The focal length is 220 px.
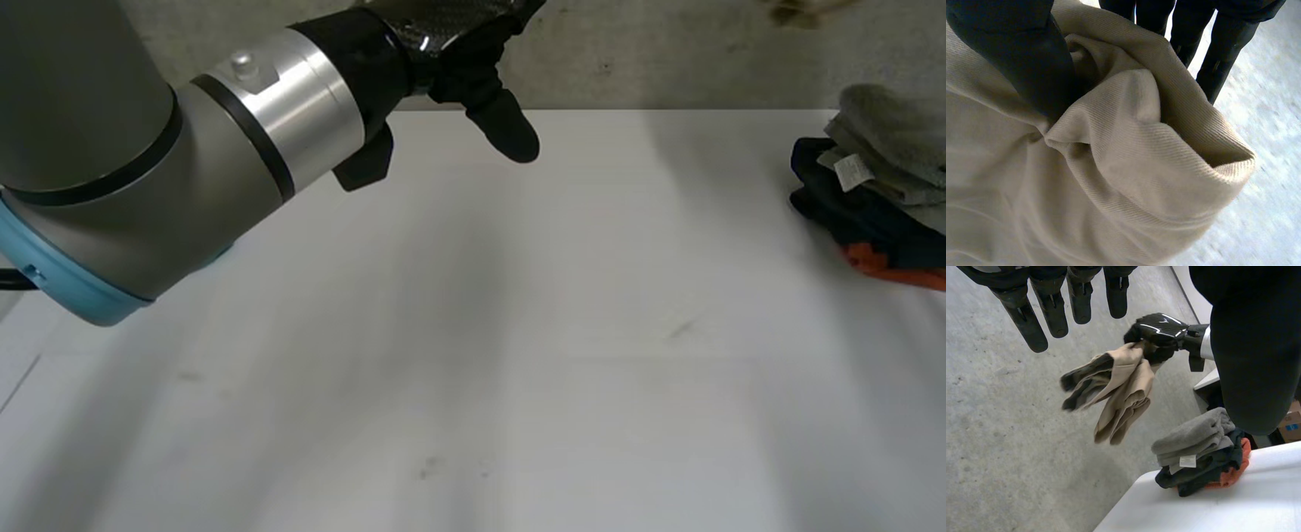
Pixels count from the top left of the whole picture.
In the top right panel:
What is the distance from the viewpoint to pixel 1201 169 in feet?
0.202

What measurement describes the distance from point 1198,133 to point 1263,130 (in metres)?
0.726

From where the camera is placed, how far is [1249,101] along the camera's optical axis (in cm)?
70.4

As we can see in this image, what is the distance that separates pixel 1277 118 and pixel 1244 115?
0.133 m

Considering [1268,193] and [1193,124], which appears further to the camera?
[1268,193]

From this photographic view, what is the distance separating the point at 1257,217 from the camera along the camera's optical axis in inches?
21.77

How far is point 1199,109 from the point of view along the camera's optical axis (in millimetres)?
75

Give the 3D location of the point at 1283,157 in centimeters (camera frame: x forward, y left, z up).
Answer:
(64.9, -48.4, -7.9)

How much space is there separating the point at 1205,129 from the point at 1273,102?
0.824m

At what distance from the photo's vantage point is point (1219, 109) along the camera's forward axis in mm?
656

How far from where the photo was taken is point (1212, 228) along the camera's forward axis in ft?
1.679

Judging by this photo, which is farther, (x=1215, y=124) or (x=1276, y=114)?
(x=1276, y=114)

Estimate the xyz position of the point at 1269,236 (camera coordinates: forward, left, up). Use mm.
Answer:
(542, -371, -264)

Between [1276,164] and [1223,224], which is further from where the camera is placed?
[1276,164]

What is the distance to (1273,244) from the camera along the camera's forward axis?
1.760 feet

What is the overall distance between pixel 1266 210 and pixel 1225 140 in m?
0.639

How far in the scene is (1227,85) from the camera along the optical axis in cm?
70.8

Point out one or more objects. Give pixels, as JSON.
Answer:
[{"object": "beige cloth", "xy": [1112, 182]}]
